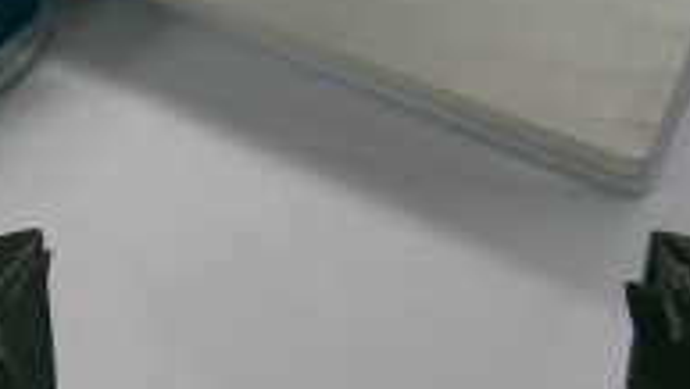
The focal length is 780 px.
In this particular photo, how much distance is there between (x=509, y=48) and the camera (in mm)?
293

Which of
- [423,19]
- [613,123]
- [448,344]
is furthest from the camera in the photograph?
[423,19]

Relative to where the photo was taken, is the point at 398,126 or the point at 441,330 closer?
the point at 441,330

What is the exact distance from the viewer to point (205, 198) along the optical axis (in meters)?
0.279

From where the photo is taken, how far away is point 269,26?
311mm

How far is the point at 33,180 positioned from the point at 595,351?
20.7 cm

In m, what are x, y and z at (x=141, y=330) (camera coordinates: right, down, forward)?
(-0.067, 0.044, 0.247)

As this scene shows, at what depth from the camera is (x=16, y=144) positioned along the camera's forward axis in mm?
301

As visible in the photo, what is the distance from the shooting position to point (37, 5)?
0.970ft

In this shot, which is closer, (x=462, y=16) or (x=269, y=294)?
(x=269, y=294)

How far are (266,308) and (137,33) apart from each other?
0.153 m

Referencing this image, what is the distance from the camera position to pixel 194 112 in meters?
0.306

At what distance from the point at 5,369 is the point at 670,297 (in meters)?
0.072

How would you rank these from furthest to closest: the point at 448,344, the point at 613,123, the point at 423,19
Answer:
the point at 423,19, the point at 613,123, the point at 448,344

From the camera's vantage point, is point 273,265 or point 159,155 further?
point 159,155

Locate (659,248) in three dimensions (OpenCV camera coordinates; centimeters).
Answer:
(3.6, 0.6, 9.4)

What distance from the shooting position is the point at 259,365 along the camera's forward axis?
237 millimetres

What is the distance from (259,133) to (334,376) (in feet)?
0.342

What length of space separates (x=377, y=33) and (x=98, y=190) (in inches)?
4.77

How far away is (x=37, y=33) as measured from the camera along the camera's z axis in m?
0.320

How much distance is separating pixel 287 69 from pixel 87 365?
0.142 meters

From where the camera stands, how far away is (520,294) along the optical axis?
0.813ft

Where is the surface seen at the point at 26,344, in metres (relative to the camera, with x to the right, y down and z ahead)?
(-0.035, 0.017, 0.083)
